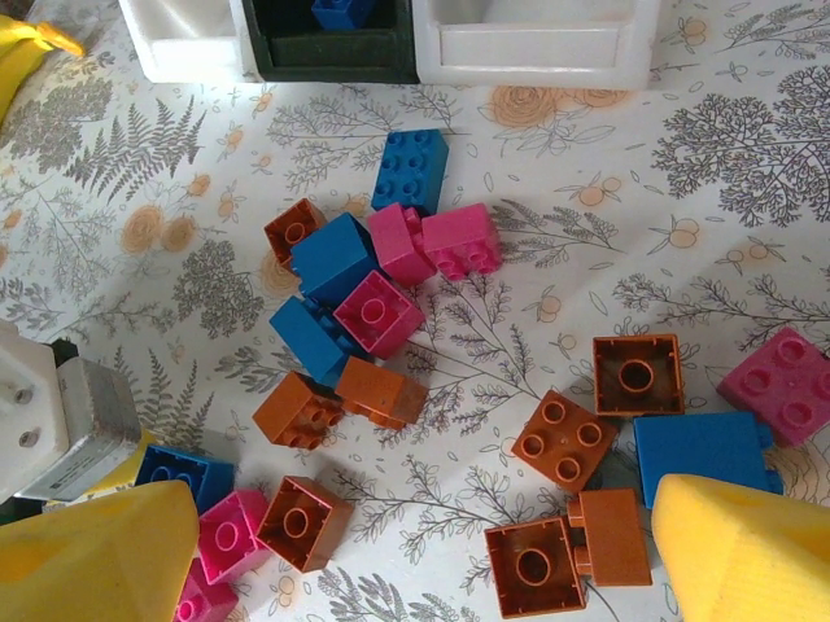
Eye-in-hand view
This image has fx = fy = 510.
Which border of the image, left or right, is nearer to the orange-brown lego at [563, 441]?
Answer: right
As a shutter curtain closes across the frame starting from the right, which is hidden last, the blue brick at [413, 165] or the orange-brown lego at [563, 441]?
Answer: the blue brick
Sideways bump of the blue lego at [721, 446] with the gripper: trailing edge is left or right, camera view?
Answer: left
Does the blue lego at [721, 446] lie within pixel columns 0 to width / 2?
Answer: no
